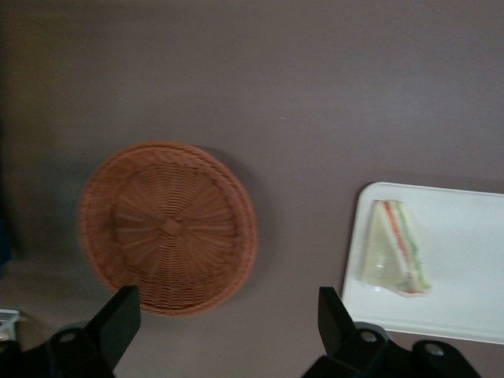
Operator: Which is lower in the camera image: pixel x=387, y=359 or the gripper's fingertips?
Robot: Pixel x=387, y=359.
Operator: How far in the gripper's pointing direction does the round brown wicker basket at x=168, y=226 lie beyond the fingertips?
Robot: About 35.8 cm.
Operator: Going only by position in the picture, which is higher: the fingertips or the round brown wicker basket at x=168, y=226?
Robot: The round brown wicker basket at x=168, y=226.
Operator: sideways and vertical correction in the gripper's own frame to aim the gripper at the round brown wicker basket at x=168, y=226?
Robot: Left 13.3 cm, down 6.5 cm.
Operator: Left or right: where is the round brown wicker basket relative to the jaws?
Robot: Left.
